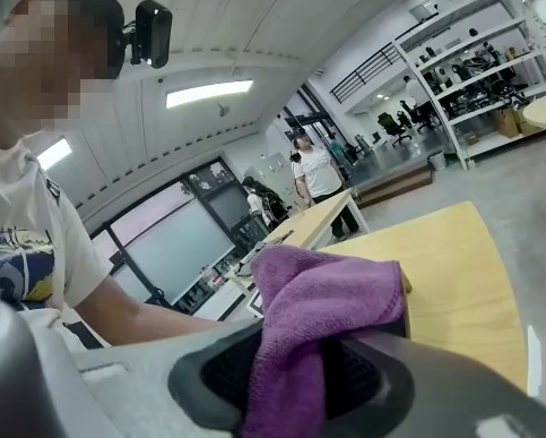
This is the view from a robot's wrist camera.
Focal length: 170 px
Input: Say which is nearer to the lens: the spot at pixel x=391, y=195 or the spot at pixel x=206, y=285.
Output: the spot at pixel x=391, y=195
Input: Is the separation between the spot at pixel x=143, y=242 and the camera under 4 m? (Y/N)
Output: Y
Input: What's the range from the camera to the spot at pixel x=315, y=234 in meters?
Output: approx. 1.0 m
